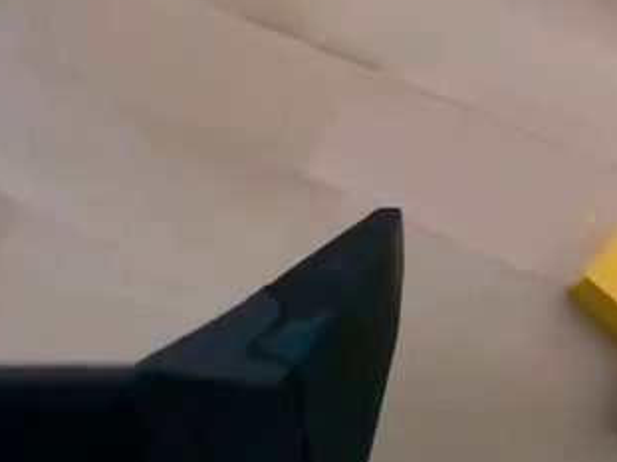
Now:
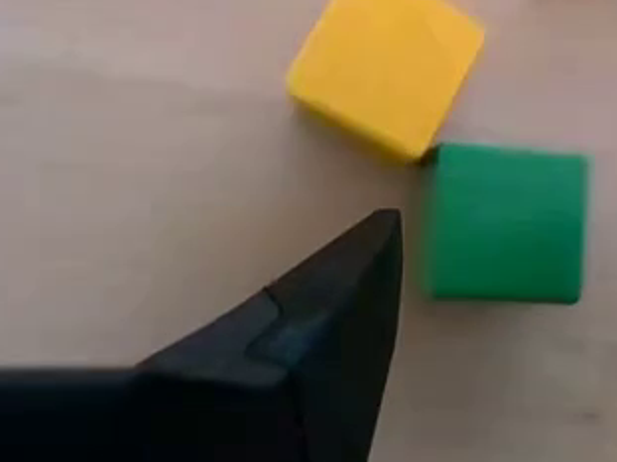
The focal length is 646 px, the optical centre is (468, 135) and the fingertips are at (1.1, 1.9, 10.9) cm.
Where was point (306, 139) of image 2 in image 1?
[571, 321]
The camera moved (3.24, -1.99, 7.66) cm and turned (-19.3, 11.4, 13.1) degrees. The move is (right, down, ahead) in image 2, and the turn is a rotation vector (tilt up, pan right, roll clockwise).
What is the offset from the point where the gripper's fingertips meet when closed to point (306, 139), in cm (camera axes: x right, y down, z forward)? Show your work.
Match in image 1: (571, 321)
Lens distortion: small
Corrected for the turn = (571, 321) rotated by (19.3, -11.4, -13.1) degrees = (453, 86)
Disparity in x = 453 - 306 = 147 px
Pixels from centre = 453 - 468 = -15 px
Depth = (focal length × move right - pixels from centre × move ahead) / disparity = (646 × 3.24 - (-15) × 7.66) / 147 = (2093.04 - (-114.9)) / 147 = 2207.94 / 147 = 15.0 cm
Right of the camera = (x - centre x) × depth / focal length = (306 - 468) × 15.0 / 646 = -3.8 cm
Down from the camera = (y - centre y) × depth / focal length = (139 - 135) × 15.0 / 646 = 0.1 cm
From the fingertips = (right, down, depth) - fingertips = (-3.8, 0.1, 15.0) - (1.1, 1.9, 10.9) = (-4.9, -1.8, 4.1) cm
Between the fingers? no
